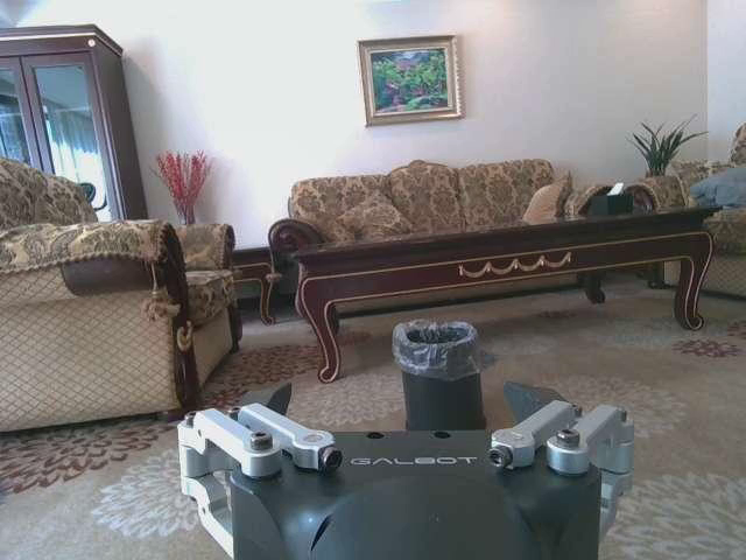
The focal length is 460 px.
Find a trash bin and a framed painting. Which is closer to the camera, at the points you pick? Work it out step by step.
Trash bin: pixel (436, 356), depth ≈ 116.7 cm
Framed painting: pixel (410, 75), depth ≈ 369.1 cm
Compare the depths: 116.7 < 369.1
Answer: trash bin
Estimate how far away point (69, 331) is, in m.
1.441
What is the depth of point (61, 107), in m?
3.142
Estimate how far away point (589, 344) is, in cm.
187.8
